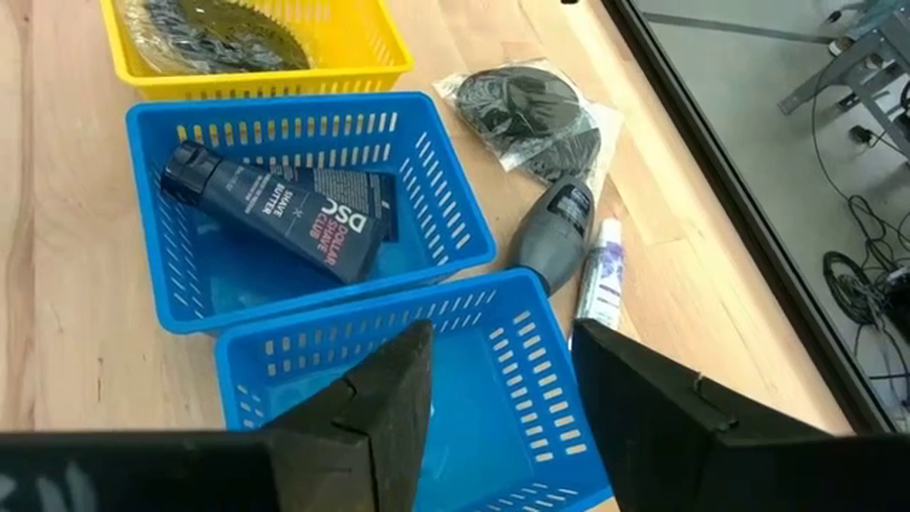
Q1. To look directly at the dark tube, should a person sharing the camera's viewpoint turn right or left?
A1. Left

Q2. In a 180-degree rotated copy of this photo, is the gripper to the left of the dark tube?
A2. Yes

